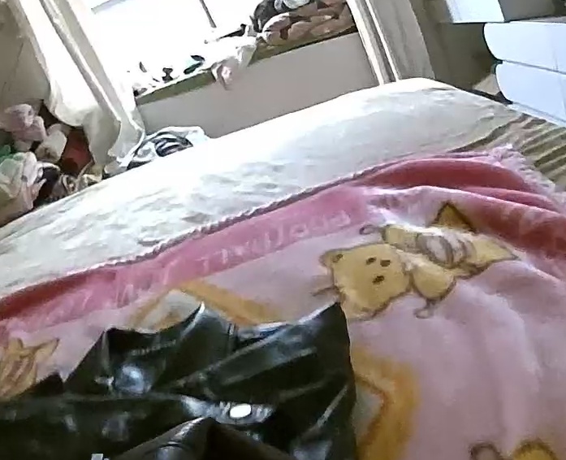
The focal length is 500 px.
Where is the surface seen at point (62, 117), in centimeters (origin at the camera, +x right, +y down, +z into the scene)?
(-121.2, -69.6, 263.9)

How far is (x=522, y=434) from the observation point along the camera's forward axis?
0.961 ft

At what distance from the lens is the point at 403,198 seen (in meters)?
0.719

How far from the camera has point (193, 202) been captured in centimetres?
114.9

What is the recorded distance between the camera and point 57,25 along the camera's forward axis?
2.554 meters

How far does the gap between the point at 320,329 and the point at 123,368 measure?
0.245 metres

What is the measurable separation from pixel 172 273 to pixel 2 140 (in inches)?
73.93

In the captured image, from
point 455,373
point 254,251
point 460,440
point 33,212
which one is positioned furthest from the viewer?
point 33,212

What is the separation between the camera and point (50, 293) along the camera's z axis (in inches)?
33.30

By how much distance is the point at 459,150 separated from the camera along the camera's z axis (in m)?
0.886

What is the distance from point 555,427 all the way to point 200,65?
118.96 inches

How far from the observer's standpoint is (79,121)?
2682 millimetres

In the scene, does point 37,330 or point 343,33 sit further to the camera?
point 343,33

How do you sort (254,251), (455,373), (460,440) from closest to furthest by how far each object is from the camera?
1. (460,440)
2. (455,373)
3. (254,251)

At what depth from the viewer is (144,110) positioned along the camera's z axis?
2980mm

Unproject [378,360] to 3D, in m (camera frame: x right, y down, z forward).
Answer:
(0.088, 0.109, 0.426)

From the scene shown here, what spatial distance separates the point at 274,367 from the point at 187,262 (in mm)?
418

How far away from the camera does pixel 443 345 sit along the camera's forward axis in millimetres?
411

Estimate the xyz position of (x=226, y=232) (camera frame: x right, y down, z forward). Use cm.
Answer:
(-9.3, 0.4, 83.0)

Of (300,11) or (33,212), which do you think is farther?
(300,11)

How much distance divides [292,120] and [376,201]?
972 mm

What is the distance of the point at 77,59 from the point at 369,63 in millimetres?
1692

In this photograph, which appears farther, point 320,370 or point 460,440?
point 320,370
